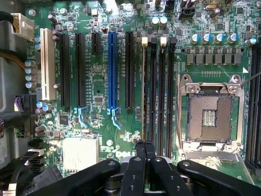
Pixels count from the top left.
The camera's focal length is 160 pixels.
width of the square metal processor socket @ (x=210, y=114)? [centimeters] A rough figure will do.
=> roughly 5 centimeters
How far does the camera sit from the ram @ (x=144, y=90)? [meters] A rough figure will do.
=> roughly 0.19 meters
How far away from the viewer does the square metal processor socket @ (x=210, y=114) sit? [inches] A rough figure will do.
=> roughly 7 inches
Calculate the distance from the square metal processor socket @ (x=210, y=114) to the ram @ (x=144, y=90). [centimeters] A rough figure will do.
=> roughly 8 centimeters
